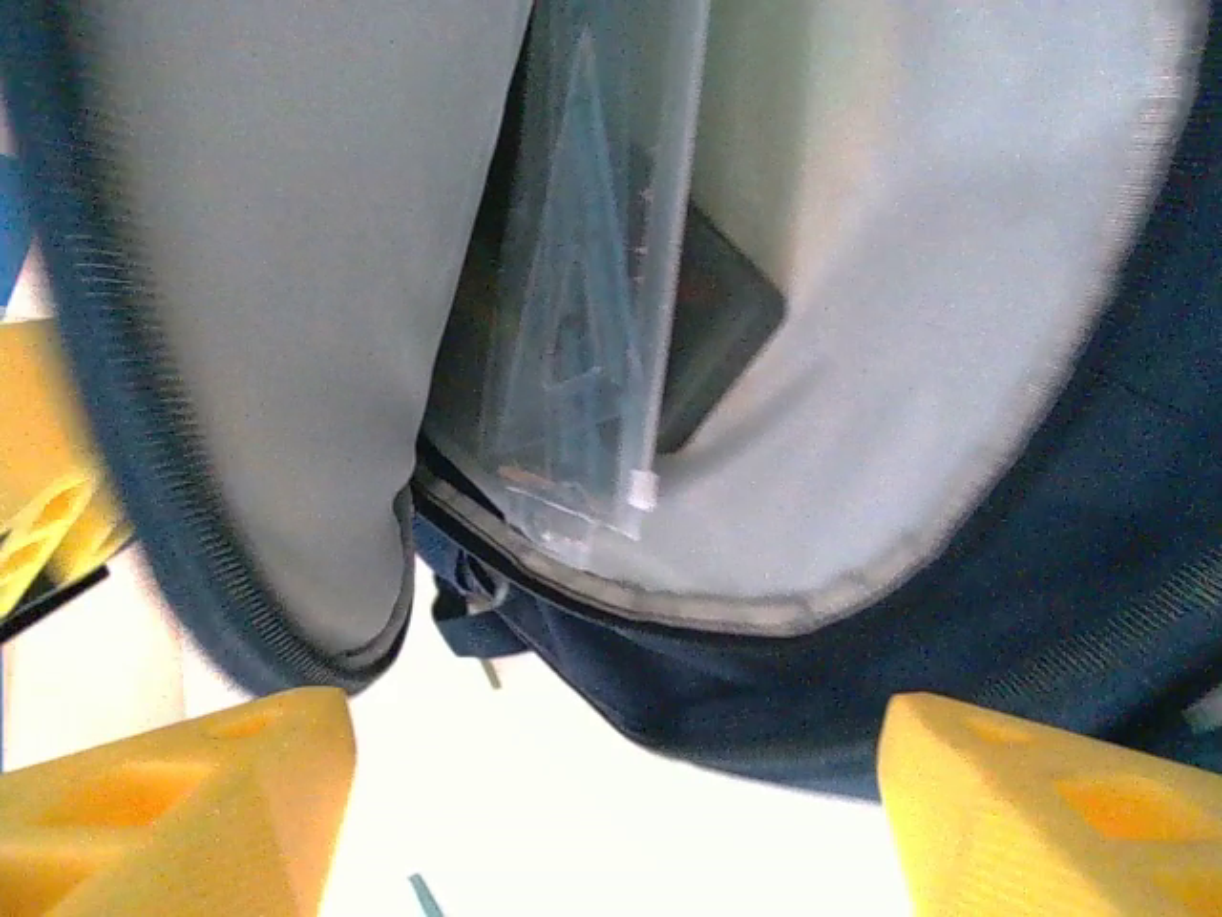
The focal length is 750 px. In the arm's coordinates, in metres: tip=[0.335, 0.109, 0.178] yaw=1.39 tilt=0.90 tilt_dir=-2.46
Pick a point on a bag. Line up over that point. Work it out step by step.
Bag: at (955, 631)
Spot straight below the gripper: (965, 622)
Gap right in the picture ~ -0.003 m
Gap up in the picture ~ -0.003 m
Picture right, in the arm's axes = (cos(yaw), sin(yaw)) = (cos(1.39), sin(1.39)) = (0.180, 0.984)
Picture up, in the arm's axes = (-sin(yaw), cos(yaw)) = (-0.984, 0.180)
Move = gap right * picture right + gap up * picture up = -0.003 * (0.180, 0.984) + (-0.003) * (-0.984, 0.180) = (0.002, -0.003) m
Goal = tip + move = (0.335, 0.109) + (0.002, -0.003) = (0.337, 0.106) m
Length of the move = sqrt(0.002**2 + (-0.003)**2) = 0.004 m
Already lined up (within 0.02 m)? 0.004 < 0.02, so yes
